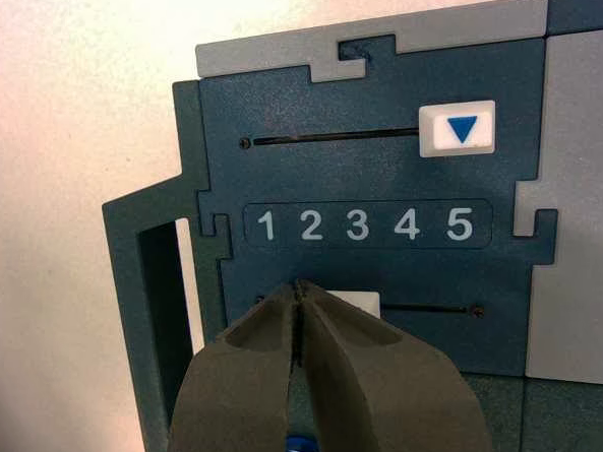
Is it point (95, 339) or point (401, 223) that's farther from the camera?
Point (95, 339)

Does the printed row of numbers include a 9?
No, the row only goes from 1 to 5.

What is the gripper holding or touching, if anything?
The gripper's fingers are at the lower white slider knob and seem to be touching it, though they hide part of it from view.

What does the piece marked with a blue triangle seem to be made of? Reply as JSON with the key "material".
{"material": "plastic"}

Camera-to-dark teal panel at (370, 267) range? Spell it out.
Fourteen centimetres

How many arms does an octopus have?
Eight arms

